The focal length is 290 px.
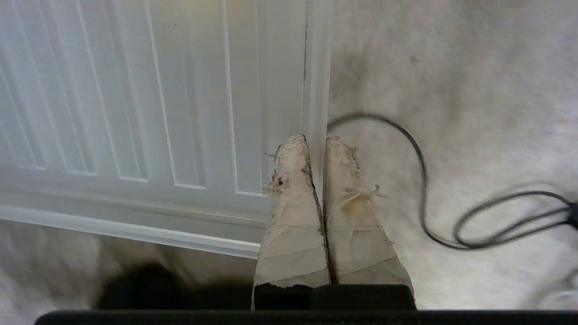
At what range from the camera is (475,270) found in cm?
55.8

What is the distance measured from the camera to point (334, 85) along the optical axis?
0.383 metres

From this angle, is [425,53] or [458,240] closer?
[425,53]

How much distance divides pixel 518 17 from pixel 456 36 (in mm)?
76

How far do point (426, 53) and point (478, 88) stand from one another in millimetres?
96

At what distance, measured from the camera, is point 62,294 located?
0.539 m

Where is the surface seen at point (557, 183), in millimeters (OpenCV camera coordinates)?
(446, 34, 478)

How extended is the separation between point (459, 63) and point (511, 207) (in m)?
0.285

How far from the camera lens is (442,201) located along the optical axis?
0.477 meters

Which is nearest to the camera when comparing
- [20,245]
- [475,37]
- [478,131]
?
[475,37]

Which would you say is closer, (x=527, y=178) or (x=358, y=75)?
(x=358, y=75)

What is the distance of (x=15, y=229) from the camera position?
18.38 inches

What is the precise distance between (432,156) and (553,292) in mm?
468

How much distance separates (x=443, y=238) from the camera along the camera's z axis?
0.513 metres

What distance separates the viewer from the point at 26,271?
509 mm

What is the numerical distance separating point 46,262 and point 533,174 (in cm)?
83.4

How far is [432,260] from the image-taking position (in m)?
0.536

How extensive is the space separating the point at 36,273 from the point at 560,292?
3.360 feet

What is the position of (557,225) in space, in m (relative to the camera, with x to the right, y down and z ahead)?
(0.487, 0.112, 0.520)

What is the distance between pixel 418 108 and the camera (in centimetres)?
40.3

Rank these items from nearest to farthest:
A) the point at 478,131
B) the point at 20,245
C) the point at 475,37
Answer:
the point at 475,37, the point at 478,131, the point at 20,245

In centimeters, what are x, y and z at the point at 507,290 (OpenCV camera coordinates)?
(45.2, 26.4, 59.4)
